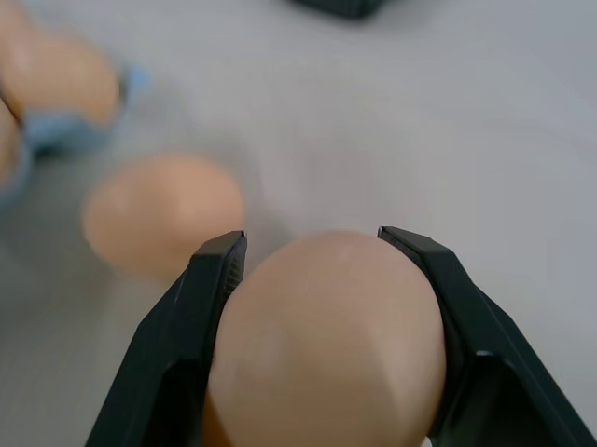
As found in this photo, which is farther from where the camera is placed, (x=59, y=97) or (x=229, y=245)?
(x=59, y=97)

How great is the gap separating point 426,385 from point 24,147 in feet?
0.452

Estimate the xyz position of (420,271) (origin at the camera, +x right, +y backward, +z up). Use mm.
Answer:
(24, -70, -9)

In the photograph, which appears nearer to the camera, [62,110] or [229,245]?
[229,245]

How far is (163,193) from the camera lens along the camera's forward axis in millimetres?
102

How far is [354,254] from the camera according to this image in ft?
0.221

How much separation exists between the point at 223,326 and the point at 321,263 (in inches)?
0.81

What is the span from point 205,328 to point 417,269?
0.040 m

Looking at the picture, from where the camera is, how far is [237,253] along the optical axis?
0.085 metres

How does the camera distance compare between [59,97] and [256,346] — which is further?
[59,97]

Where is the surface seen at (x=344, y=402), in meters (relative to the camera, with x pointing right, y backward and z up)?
(0.008, -0.055, -0.027)

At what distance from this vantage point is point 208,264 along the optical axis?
0.074 meters

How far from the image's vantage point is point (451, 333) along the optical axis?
61 mm

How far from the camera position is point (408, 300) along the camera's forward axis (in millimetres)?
62

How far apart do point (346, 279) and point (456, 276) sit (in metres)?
0.023

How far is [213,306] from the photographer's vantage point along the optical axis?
65 millimetres

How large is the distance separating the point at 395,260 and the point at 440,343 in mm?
16

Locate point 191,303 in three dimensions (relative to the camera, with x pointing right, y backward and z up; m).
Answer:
(-0.018, -0.065, -0.014)

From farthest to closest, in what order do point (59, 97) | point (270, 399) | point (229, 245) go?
point (59, 97)
point (229, 245)
point (270, 399)

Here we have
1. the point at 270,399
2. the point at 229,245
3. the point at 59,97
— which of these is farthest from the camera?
the point at 59,97

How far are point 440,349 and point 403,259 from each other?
1.7 cm

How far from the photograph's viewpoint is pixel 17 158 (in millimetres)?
118

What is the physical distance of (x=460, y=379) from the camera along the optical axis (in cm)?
5.9
